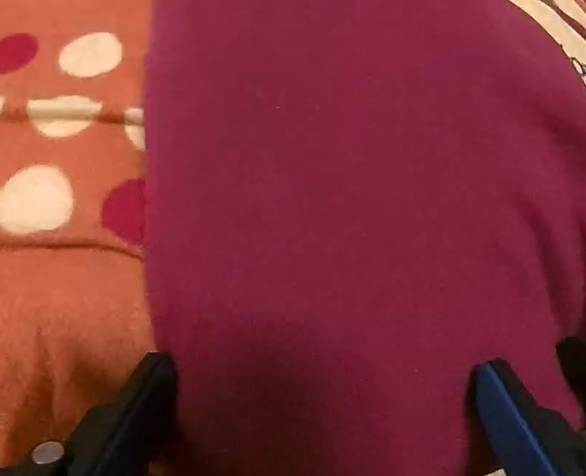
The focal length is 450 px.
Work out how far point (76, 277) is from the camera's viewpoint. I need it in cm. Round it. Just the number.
12
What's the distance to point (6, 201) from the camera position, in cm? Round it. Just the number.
13
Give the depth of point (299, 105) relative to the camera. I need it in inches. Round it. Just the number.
5
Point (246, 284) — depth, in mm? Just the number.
103
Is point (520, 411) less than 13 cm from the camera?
Yes.
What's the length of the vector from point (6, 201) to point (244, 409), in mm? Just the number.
104
